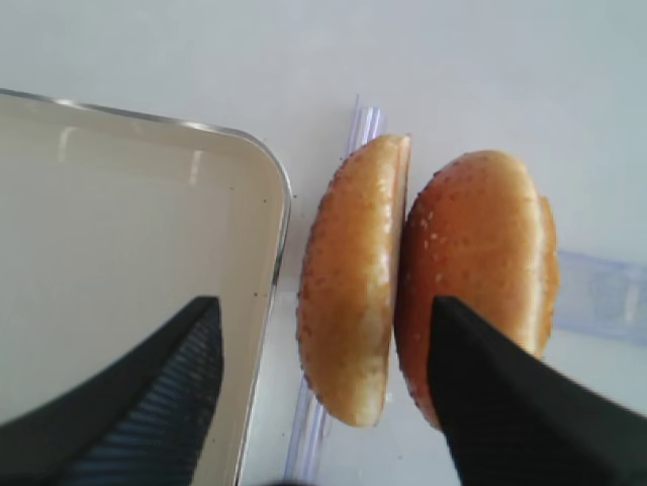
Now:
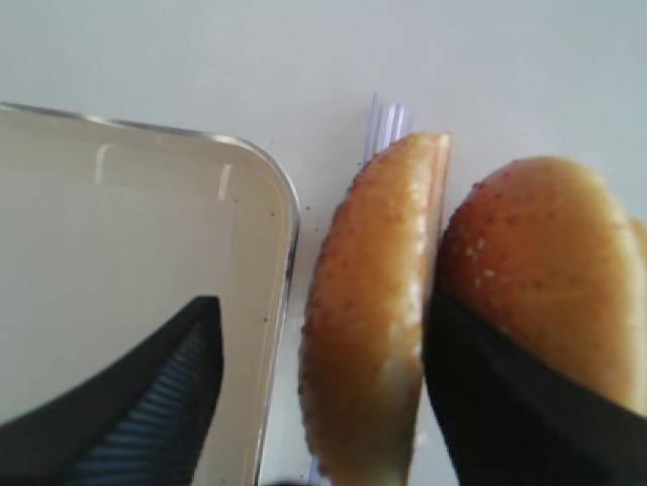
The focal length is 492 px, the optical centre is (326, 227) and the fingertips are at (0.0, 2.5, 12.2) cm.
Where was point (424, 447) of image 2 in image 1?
[390, 403]
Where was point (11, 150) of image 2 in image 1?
[12, 134]
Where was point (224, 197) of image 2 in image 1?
[221, 184]
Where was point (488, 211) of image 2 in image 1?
[439, 191]
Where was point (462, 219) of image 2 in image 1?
[421, 199]
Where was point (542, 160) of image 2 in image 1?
[483, 153]
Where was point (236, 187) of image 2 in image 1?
[231, 176]
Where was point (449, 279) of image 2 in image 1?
[407, 245]
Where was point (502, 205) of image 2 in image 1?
[449, 185]
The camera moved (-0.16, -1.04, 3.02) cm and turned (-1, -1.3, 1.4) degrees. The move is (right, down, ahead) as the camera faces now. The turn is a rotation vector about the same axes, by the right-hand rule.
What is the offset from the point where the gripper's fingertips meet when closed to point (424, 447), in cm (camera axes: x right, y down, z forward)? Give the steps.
Same point in image 1: (390, 403)
Lens distortion: small
Corrected for the turn = (390, 403) rotated by (1, 1.3, -1.4) degrees = (405, 392)
Disparity in y = 392 - 447 = -55 px
Pixels from centre = 392 - 227 = 165 px
Depth = (focal length · move down - pixels from centre · move ahead) / disparity = (492 · (-1.04) - 165 · 3.02) / (-55) = (-511.68 - 498.3) / (-55) = -1009.98 / (-55) = 18.4 cm
Right of the camera = (x - centre x) · depth / focal length = (424 - 326) · 18.4 / 492 = 3.7 cm
Down from the camera = (y - centre y) · depth / focal length = (447 - 227) · 18.4 / 492 = 8.2 cm
From the fingertips = (right, down, depth) - fingertips = (3.7, 8.2, 18.4) - (0.0, 2.5, 12.2) = (3.7, 5.7, 6.2) cm
Would closing now pinch that exact spot? no
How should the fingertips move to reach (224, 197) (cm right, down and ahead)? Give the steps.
Same point in image 1: (221, 184)
Lens distortion: small
Corrected for the turn = (221, 184) rotated by (1, 1.3, -1.4) degrees = (231, 178)
Disparity in y = 178 - 197 = -19 px
Pixels from centre = 178 - 227 = -49 px
Depth = (focal length · move down - pixels from centre · move ahead) / disparity = (492 · (-1.04) - (-49) · 3.02) / (-19) = (-511.68 - (-147.98)) / (-19) = -363.7 / (-19) = 19.1 cm
Right of the camera = (x - centre x) · depth / focal length = (224 - 326) · 19.1 / 492 = -4.0 cm
Down from the camera = (y - centre y) · depth / focal length = (197 - 227) · 19.1 / 492 = -1.2 cm
From the fingertips = (right, down, depth) - fingertips = (-4.0, -1.2, 19.1) - (0.0, 2.5, 12.2) = (-4.0, -3.7, 6.9) cm
Would closing now pinch that exact spot? no
